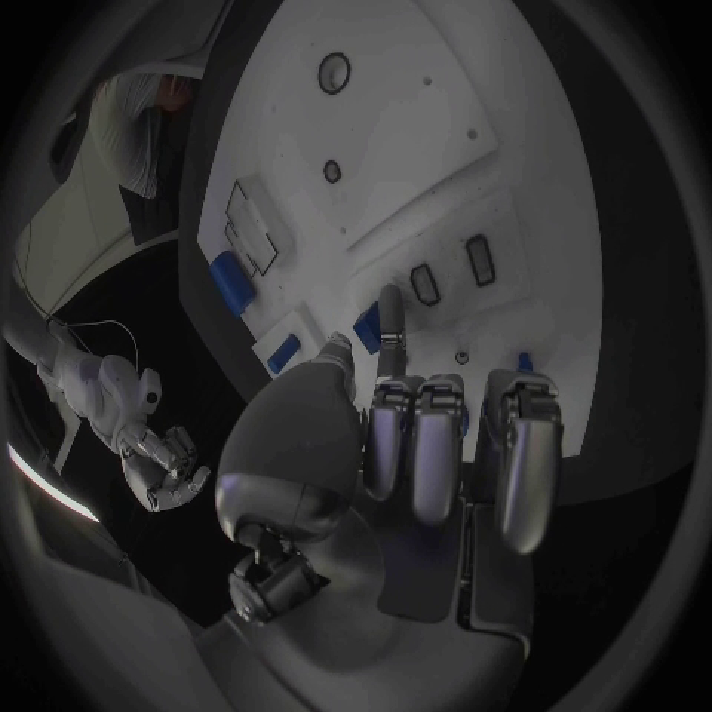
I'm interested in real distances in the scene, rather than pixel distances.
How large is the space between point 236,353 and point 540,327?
483 millimetres

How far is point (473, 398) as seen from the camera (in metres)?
0.162

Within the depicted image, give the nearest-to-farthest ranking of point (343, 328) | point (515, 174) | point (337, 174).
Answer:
point (515, 174) → point (337, 174) → point (343, 328)

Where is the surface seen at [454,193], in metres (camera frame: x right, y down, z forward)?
(0.053, -0.073, 0.091)

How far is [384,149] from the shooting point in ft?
0.288

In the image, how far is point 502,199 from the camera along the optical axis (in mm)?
74

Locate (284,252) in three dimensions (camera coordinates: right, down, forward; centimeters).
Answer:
(-6.6, -7.4, 16.2)

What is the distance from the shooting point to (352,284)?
0.492 feet

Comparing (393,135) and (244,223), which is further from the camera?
(244,223)

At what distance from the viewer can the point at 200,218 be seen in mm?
209

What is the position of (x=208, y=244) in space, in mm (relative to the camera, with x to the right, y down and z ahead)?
(-218, -132, 228)

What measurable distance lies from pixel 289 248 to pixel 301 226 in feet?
0.072

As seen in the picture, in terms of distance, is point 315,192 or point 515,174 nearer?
point 515,174

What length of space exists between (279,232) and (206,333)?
17.01 inches

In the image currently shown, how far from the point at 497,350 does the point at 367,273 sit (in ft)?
0.345

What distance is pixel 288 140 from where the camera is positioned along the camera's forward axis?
10.8 centimetres

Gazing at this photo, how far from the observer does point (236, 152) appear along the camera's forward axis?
13.3 cm

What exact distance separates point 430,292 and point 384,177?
0.064 metres

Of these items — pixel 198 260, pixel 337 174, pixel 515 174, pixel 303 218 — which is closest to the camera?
pixel 515 174

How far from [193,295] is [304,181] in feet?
1.385

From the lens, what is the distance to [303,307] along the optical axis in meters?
0.200

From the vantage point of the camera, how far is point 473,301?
0.113m
